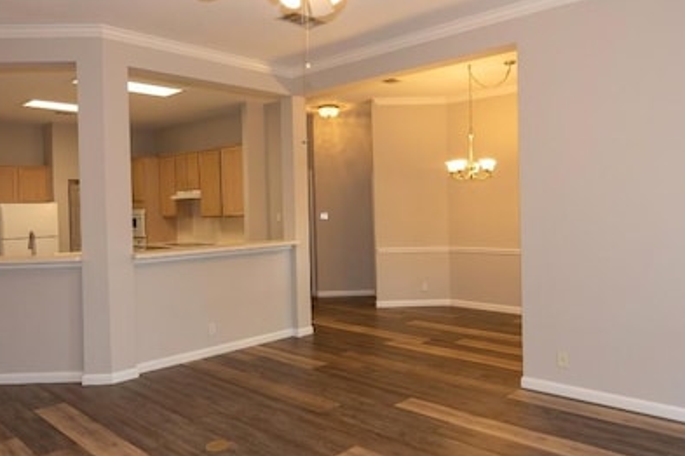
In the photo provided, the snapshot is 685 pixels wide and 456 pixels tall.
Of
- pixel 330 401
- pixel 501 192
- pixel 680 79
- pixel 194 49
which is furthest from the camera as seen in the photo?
pixel 501 192

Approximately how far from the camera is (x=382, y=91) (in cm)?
683

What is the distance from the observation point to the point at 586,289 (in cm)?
376

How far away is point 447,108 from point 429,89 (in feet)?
2.00

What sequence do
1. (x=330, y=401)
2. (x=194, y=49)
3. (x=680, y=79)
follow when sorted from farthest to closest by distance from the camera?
(x=194, y=49)
(x=330, y=401)
(x=680, y=79)

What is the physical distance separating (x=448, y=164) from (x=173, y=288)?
3.36m

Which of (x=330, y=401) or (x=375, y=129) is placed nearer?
(x=330, y=401)

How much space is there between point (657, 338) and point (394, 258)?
13.7 feet

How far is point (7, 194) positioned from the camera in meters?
7.89

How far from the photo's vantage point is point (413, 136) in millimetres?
7351

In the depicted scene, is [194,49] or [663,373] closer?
[663,373]

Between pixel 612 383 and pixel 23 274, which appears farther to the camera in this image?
pixel 23 274

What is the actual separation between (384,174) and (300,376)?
3.60m

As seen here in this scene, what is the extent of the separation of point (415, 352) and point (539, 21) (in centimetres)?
308

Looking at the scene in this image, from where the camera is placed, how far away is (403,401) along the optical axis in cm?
393

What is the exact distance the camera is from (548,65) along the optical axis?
12.6 feet

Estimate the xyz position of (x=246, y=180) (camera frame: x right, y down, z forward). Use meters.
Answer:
(-1.25, -0.63, 7.07)

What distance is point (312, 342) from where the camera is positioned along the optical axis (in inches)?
224

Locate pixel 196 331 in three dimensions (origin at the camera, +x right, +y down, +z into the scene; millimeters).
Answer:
(-1353, 952, 5086)

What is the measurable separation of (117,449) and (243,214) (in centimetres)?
458

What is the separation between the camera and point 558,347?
3.93m

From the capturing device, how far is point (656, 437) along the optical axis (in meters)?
3.21

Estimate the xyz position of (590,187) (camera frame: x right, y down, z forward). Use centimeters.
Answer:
(170, -28, 369)
